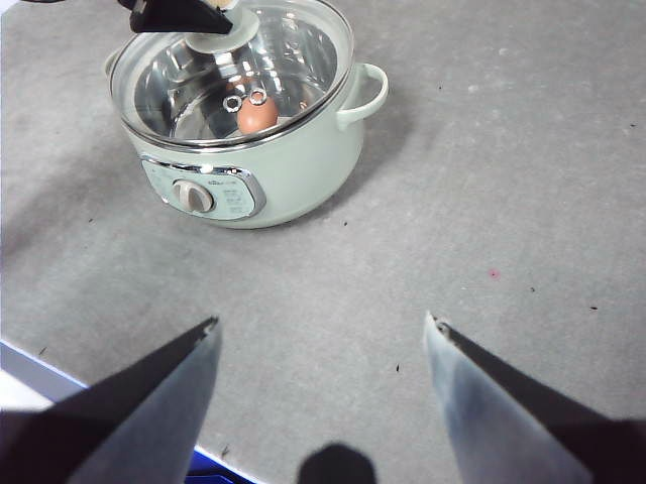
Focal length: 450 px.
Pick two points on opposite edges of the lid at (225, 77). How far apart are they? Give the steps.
Real size: about 23.1 cm
Edge pixels: (121, 113), (351, 34)
Size in pixels = sqrt((351 - 121)^2 + (113 - 34)^2) = 243 px
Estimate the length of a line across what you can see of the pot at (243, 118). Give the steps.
Real size: about 24.2 cm
Edge pixels: (138, 153), (382, 70)
Size in pixels = sqrt((382 - 138)^2 + (153 - 70)^2) = 258 px
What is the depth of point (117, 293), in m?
0.472
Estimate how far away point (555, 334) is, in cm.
40.1
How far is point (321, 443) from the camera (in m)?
0.376
